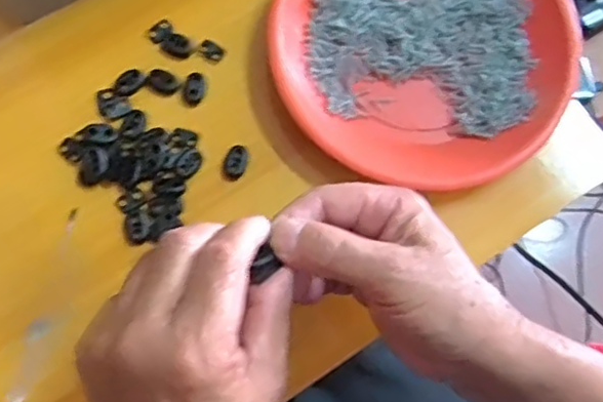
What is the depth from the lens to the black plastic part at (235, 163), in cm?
42.1
